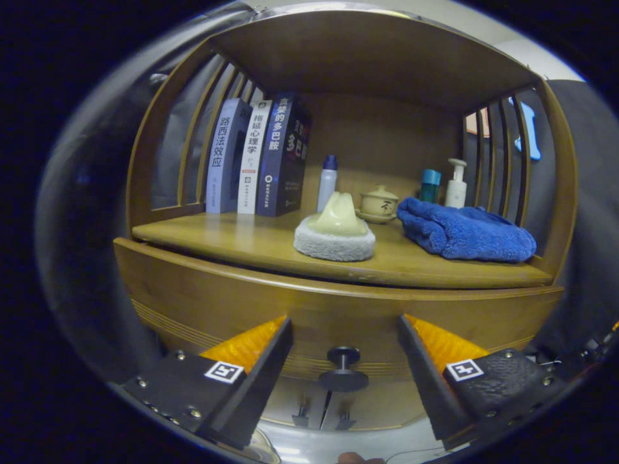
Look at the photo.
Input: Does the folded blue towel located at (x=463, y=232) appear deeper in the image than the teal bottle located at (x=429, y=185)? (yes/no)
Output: No.
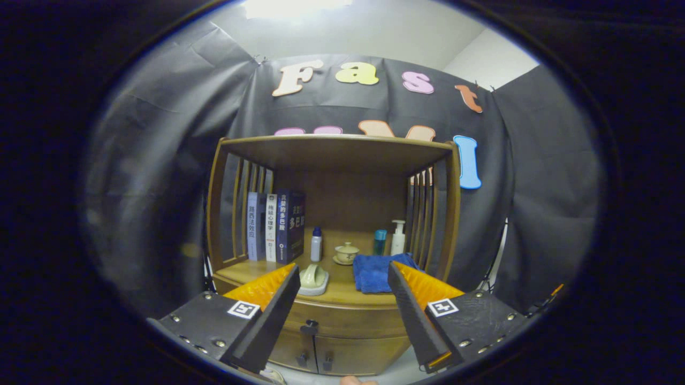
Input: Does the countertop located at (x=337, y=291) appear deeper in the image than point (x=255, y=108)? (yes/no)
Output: No.
